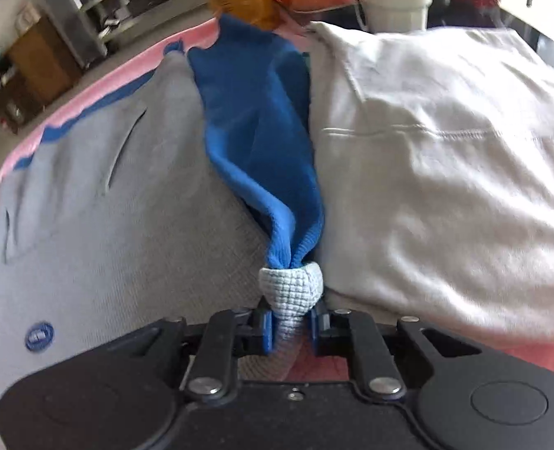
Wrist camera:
### the surface at (107, 202) further than 54 centimetres from cam
Reply YES or NO.
NO

### Can you tell if the surface at (392, 260) is closer to the camera than the surface at (359, 117)? Reply YES or NO.
YES

### Could you estimate how far the surface at (383, 56) is from the camera? Write numbers in words.
seventeen centimetres

### What's the camera depth reading for the surface at (375, 194)? Write numbers in words.
fourteen centimetres

### Depth estimate for the surface at (137, 115), please. Write numbers in words.
thirty-three centimetres

### What distance is there between the surface at (86, 260) and the surface at (375, 194)? Write numbers in words.
twenty-five centimetres

### What's the range from the camera to the surface at (86, 260)? Write numbers in words.
twenty-four centimetres

